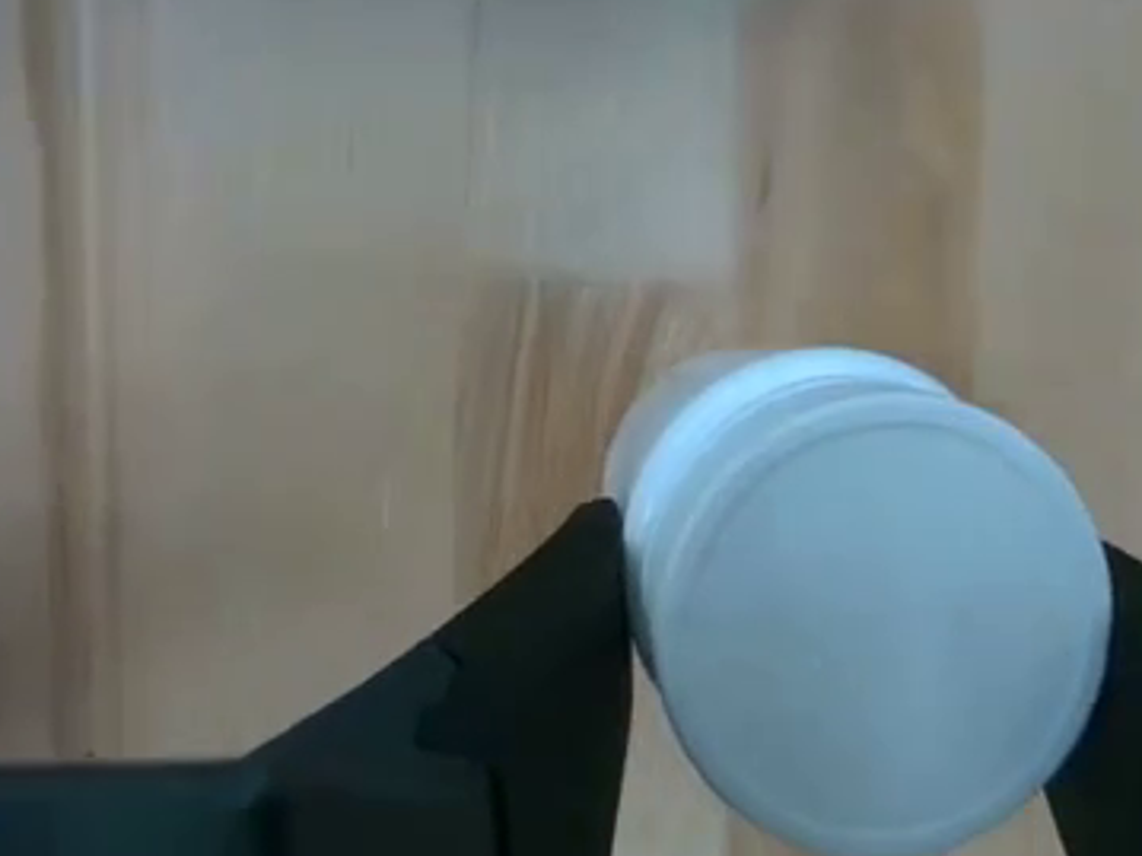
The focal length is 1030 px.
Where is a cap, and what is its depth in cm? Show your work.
Location: (672, 590)
Opposite edges: (637, 638), (1104, 556)
Apparent span = sqrt((1104 - 637)^2 + (638 - 556)^2) = 474 px
Actual span: about 3.7 cm
Distance from the camera = focal length * actual span / apparent span = 1030 * 3.7 / 474 = 8.0 cm
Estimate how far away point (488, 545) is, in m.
0.164
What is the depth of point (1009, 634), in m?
0.081
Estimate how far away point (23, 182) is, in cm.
14.6
